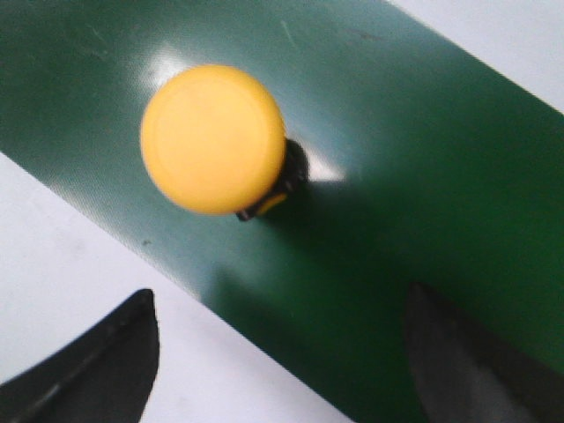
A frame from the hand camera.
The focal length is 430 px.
is the spot at pixel (x=106, y=226) further away than 13 centimeters from cam
(Y/N)
Y.
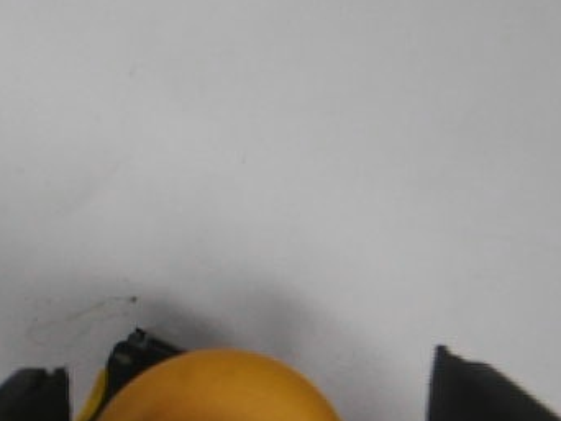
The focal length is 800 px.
is the spot at pixel (x=258, y=92) further away than 13 centimeters from cam
(Y/N)
Y.
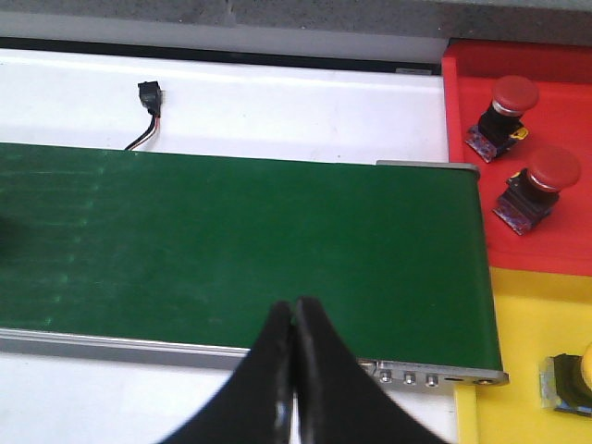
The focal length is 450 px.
is the spot at pixel (x=388, y=416) further away than 3 centimeters from cam
(Y/N)
Y.
